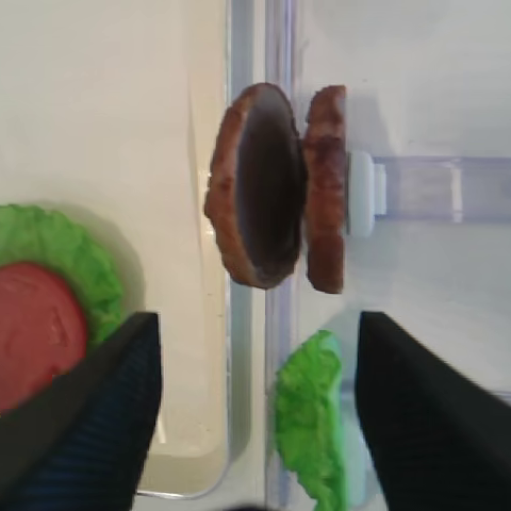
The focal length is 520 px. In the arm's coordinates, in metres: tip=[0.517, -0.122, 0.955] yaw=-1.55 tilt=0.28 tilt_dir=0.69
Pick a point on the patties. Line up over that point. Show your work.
Patties: at (273, 202)
Where the gripper would land: (306, 244)
Error right in the image ≈ -0.014 m
Error up in the image ≈ 0.023 m
Image right, in the arm's axes = (cos(yaw), sin(yaw)) = (cos(-1.55), sin(-1.55)) = (0.021, -1.000)
Image up, in the arm's axes = (-sin(yaw), cos(yaw)) = (1.000, 0.021)
Move = error right × image right + error up × image up = -0.014 × (0.021, -1.000) + 0.023 × (1.000, 0.021) = (0.023, 0.014) m
New position = tip + move = (0.517, -0.122) + (0.023, 0.014) = (0.540, -0.108) m
Distance to move = √(0.023² + 0.014²) = 0.027 m
Lined up before the move (within 0.02 m)? 0.027 ≥ 0.02, so no
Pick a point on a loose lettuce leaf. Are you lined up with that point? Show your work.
Loose lettuce leaf: at (310, 425)
Where the gripper would land: (306, 244)
Error right in the image ≈ 0.004 m
Error up in the image ≈ -0.102 m
Image right, in the arm's axes = (cos(yaw), sin(yaw)) = (cos(-1.55), sin(-1.55)) = (0.021, -1.000)
Image up, in the arm's axes = (-sin(yaw), cos(yaw)) = (1.000, 0.021)
Move = error right × image right + error up × image up = 0.004 × (0.021, -1.000) + (-0.102) × (1.000, 0.021) = (-0.102, -0.006) m
New position = tip + move = (0.517, -0.122) + (-0.102, -0.006) = (0.415, -0.128) m
Distance to move = √((-0.102)² + (-0.006)²) = 0.102 m
Lined up (within 0.02 m)? 0.102 ≥ 0.02, so no
